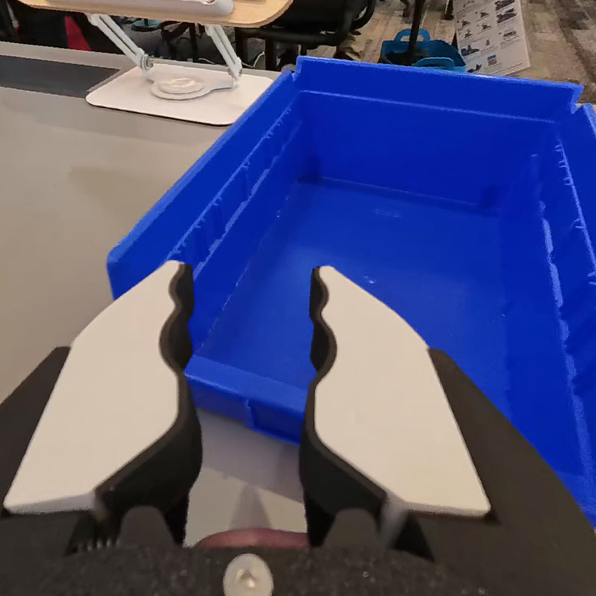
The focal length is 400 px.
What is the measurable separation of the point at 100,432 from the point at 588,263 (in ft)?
0.78

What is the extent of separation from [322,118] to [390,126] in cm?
6.0

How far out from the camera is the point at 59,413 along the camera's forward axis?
7.0cm

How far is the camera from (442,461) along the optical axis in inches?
2.78

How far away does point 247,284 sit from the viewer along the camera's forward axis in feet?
0.98

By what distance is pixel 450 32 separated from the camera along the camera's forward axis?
3.15m

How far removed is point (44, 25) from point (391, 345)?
1810 mm

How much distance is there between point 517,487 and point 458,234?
0.31 meters

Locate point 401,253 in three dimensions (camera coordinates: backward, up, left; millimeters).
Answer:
(-334, 35, -79)

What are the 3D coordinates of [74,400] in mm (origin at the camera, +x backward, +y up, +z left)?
(-73, -20, 43)

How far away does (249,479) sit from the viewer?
204 millimetres

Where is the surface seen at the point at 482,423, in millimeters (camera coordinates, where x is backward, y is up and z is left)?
(-79, -23, -33)

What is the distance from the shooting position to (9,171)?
1.273 feet

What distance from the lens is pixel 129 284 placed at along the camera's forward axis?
0.17 m

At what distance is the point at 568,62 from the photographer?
2777mm

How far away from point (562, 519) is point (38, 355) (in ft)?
0.89

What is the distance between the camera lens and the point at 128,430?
0.07 metres
